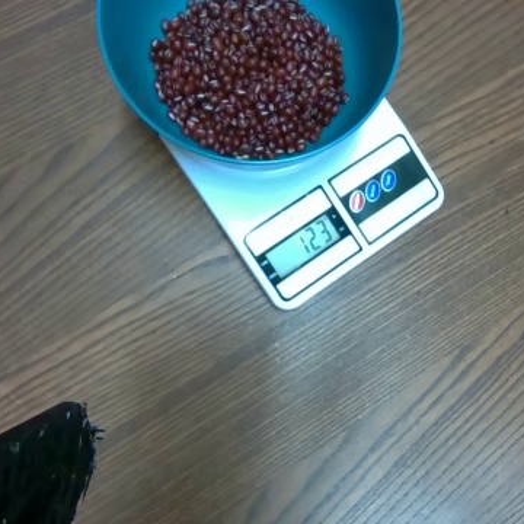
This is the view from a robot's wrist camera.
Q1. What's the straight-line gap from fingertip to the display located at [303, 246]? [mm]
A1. 243 mm

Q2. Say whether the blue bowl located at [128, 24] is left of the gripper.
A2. yes

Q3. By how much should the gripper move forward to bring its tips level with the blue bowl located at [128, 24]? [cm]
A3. 23.5 cm

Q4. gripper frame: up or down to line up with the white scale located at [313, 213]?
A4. down

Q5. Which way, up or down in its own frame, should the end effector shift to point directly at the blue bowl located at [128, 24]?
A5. up

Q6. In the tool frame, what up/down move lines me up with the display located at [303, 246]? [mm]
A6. 64 mm down

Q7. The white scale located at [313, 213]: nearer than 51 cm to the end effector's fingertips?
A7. yes

